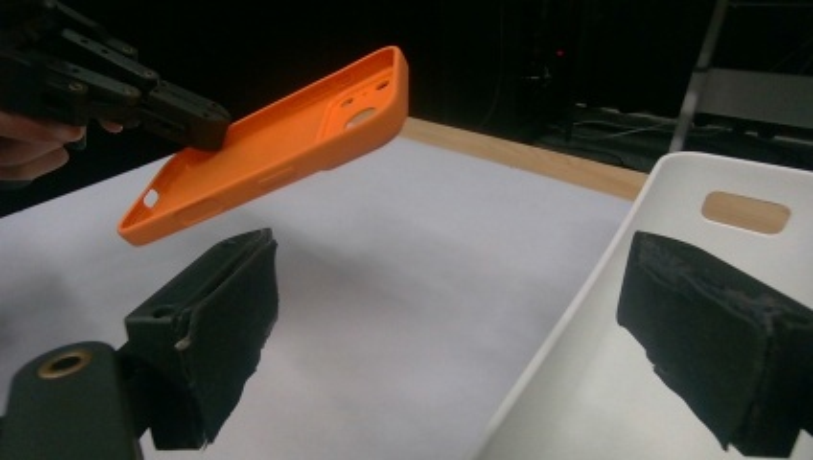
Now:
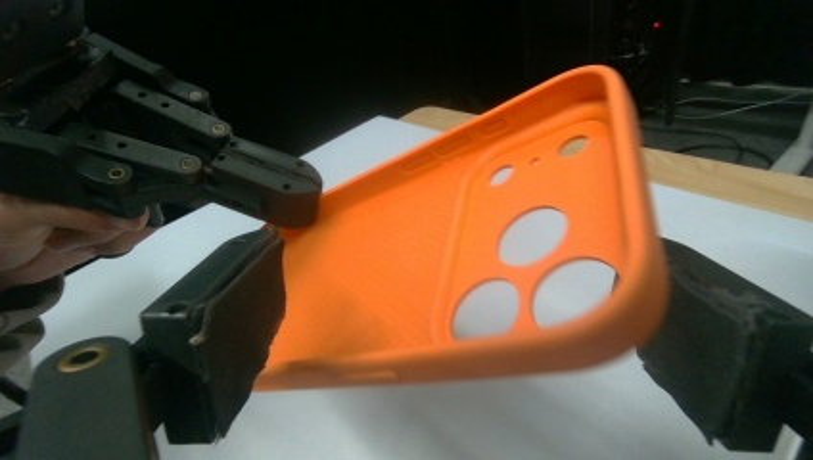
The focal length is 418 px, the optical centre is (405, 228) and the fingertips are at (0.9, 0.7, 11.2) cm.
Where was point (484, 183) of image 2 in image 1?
[338, 107]
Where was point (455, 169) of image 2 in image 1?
[323, 104]
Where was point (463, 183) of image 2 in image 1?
[326, 109]
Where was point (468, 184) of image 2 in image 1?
[329, 110]
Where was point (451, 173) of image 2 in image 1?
[320, 106]
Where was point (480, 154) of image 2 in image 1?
[337, 95]
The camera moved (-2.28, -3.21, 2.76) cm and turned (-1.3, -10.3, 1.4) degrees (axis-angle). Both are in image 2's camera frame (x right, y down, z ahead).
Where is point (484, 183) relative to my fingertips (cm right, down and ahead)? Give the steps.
Match in image 1: (338, 107)
Lens distortion: small
With the camera's turn undone = (338, 107) rotated by (1.3, 10.3, -1.4) degrees = (410, 99)
Shift in y = 99 - 183 = -84 px
Pixels from centre = 99 - 228 = -129 px
Depth = (focal length × move down - pixels from centre × move ahead) / shift = (418 × (-3.21) - (-129) × 2.76) / (-84) = (-1341.78 - (-356.04)) / (-84) = -985.74 / (-84) = 11.7 cm
Right of the camera = (x - centre x) × depth / focal length = (484 - 405) × 11.7 / 418 = 2.2 cm
Down from the camera = (y - centre y) × depth / focal length = (183 - 228) × 11.7 / 418 = -1.3 cm
From the fingertips = (right, down, depth) - fingertips = (2.2, -1.3, 11.7) - (0.9, 0.7, 11.2) = (1.3, -2.0, 0.5) cm
Would closing now pinch that exact spot? maybe
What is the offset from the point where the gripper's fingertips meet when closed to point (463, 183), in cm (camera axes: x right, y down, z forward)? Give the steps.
Match in image 1: (326, 109)
Lens distortion: small
With the camera's turn undone = (326, 109) rotated by (1.3, 10.3, -1.4) degrees = (399, 102)
Shift in y = 102 - 183 = -81 px
Pixels from centre = 102 - 228 = -126 px
Depth = (focal length × move down - pixels from centre × move ahead) / shift = (418 × (-3.21) - (-126) × 2.76) / (-81) = (-1341.78 - (-347.76)) / (-81) = -994.02 / (-81) = 12.3 cm
Right of the camera = (x - centre x) × depth / focal length = (463 - 405) × 12.3 / 418 = 1.7 cm
Down from the camera = (y - centre y) × depth / focal length = (183 - 228) × 12.3 / 418 = -1.3 cm
From the fingertips = (right, down, depth) - fingertips = (1.7, -1.3, 12.3) - (0.9, 0.7, 11.2) = (0.8, -2.0, 1.1) cm
Would closing now pinch that exact spot? no
